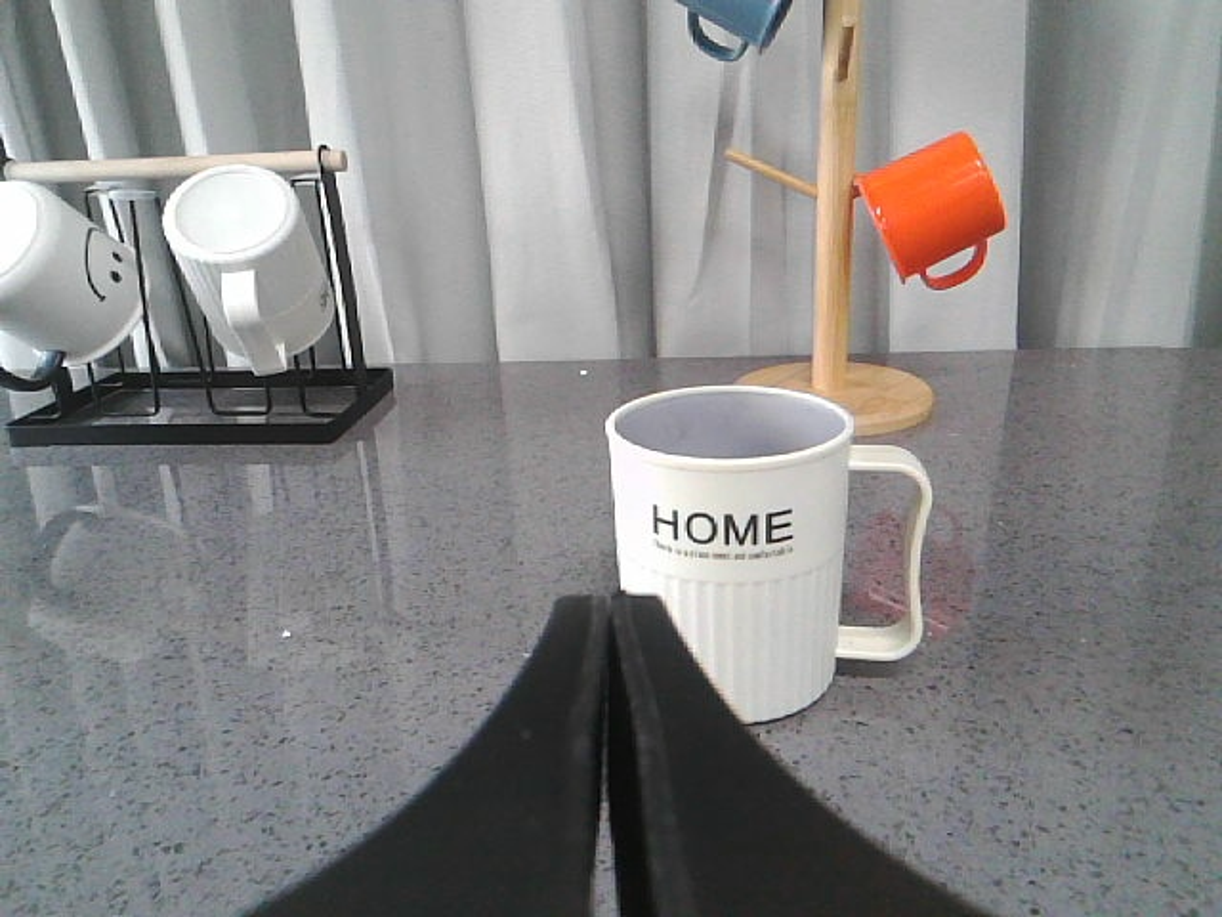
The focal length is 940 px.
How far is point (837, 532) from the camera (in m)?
0.309
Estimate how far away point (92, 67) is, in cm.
75.0
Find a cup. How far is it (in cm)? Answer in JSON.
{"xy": [728, 472], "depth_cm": 28.2}
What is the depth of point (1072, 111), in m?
0.685
